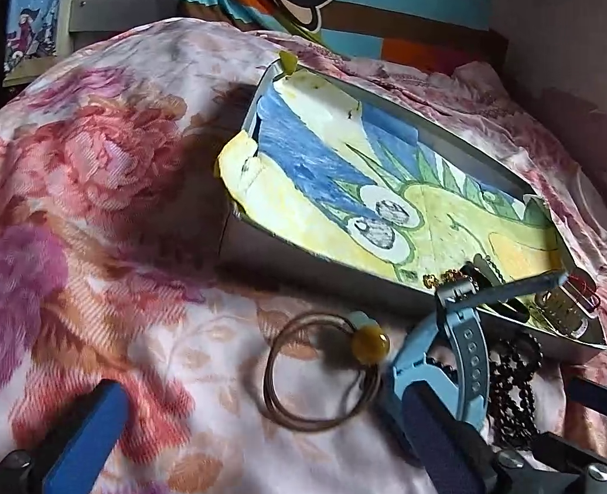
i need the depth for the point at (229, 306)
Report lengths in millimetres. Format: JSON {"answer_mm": 160}
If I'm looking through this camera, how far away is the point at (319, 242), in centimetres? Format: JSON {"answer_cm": 21.2}
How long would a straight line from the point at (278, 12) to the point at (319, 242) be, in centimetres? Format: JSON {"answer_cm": 133.0}
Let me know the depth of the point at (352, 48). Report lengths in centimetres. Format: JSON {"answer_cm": 139.6}
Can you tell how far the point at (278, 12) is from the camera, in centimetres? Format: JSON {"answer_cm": 117.9}
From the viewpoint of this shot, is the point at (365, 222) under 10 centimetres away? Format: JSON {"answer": false}
